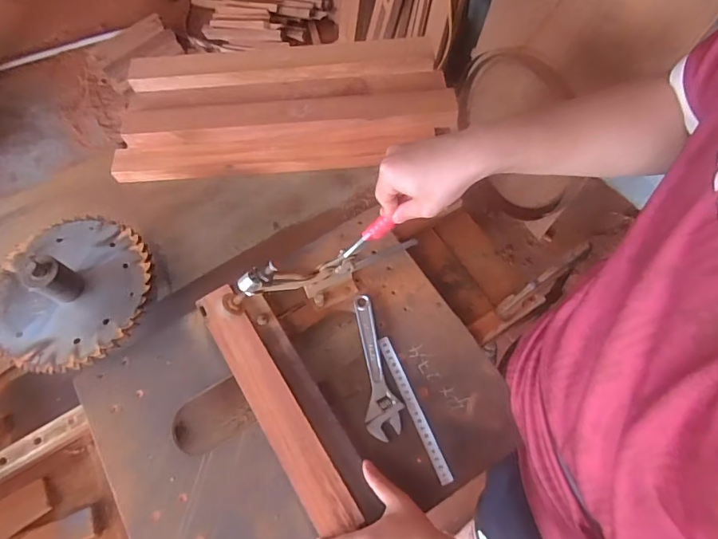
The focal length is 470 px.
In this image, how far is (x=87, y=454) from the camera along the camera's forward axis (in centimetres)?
67.0

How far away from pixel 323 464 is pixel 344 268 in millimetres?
246

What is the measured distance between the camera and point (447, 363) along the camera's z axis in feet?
2.112

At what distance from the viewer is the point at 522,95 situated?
1.381m

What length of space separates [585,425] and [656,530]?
90mm

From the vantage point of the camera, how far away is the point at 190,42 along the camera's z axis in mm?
2179

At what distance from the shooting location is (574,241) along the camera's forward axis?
1.671 metres

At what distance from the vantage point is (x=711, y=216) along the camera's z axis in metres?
0.272

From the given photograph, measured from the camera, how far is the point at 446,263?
764 millimetres

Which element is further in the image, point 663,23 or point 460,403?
point 663,23

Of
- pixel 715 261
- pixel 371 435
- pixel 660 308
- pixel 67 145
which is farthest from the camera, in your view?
pixel 67 145

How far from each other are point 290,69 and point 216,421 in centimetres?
61.0

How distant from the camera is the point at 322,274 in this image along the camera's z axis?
1.970ft

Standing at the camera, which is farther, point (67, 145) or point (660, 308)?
point (67, 145)

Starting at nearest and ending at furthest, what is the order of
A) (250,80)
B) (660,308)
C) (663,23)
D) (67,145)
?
(660,308) < (250,80) < (663,23) < (67,145)

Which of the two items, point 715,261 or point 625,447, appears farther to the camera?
point 625,447

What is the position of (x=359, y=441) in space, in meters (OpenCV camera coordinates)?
(0.001, 0.221, 0.603)

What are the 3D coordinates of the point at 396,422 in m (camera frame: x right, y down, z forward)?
(0.049, 0.198, 0.608)

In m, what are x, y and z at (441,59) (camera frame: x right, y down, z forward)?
(0.276, -0.703, 1.566)

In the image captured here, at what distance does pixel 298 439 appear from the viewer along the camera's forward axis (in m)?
0.584

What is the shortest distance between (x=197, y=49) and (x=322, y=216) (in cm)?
181.7

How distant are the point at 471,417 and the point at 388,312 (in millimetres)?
179

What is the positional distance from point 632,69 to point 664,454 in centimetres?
104.9
